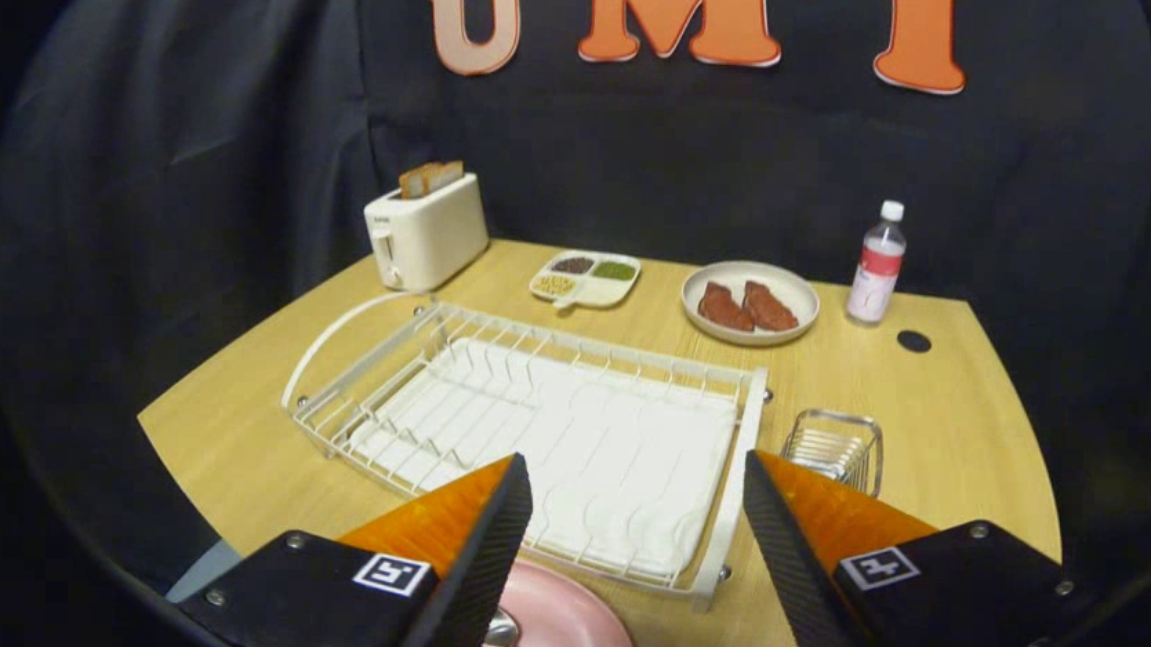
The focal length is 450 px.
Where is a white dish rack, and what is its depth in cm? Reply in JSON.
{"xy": [628, 421], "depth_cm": 41.0}
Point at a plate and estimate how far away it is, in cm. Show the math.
Location: (733, 272)
Edges: (683, 303), (819, 303)
Apparent size = 819 − 683 = 136 px
Actual size ≈ 19.6 cm
Distance = focal length × actual size ÷ apparent size = 450 × 19.6 ÷ 136 = 64.9 cm
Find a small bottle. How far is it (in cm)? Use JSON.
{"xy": [886, 244], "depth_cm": 52.0}
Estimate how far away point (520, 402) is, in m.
0.438
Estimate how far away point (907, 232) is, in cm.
65.4
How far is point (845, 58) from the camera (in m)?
0.552
